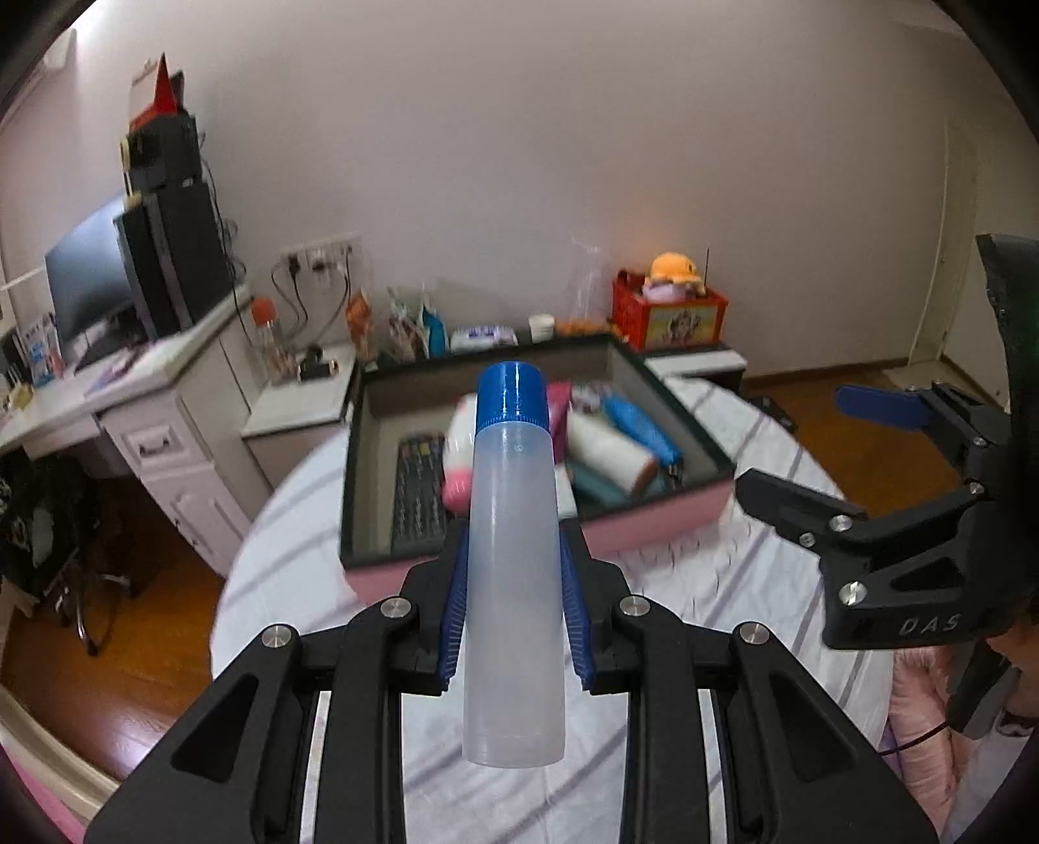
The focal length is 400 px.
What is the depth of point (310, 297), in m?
1.05
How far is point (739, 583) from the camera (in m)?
0.24
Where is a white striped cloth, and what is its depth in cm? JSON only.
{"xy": [730, 572], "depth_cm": 24.9}
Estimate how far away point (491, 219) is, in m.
1.03
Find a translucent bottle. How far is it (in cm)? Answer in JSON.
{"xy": [513, 725], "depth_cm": 7.8}
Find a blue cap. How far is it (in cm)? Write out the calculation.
Location: (510, 394)
Opposite edges: (477, 397), (546, 395)
Size in pixels = sqrt((546 - 477)**2 + (397 - 395)**2) = 69 px
Physical size ~ 2.3 cm
Distance = focal length * physical size / size in pixels = 400 * 2.3 / 69 = 13.3 cm
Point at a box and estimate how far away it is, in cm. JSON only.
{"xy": [687, 323], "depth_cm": 110.2}
